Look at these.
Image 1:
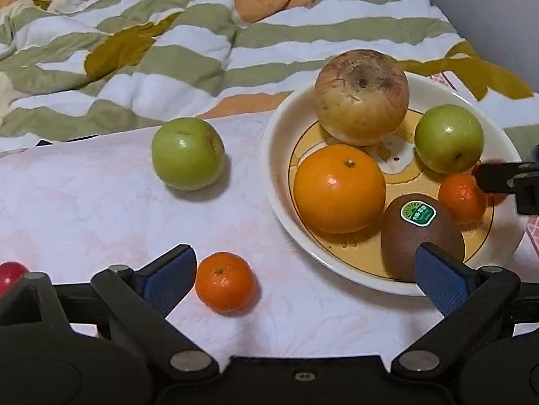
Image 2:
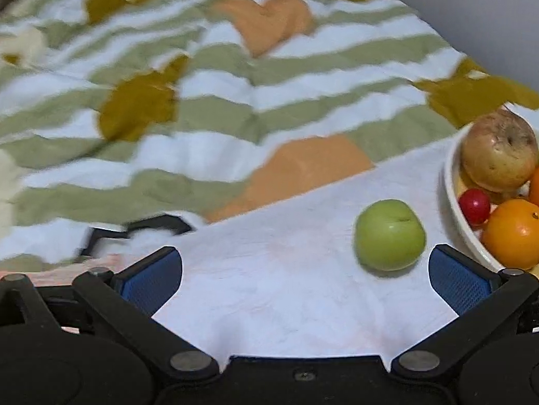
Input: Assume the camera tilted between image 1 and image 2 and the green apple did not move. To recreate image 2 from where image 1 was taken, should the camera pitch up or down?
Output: up
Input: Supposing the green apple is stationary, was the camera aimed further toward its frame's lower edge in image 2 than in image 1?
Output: no
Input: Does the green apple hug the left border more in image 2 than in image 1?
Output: no
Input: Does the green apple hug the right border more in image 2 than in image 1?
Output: yes
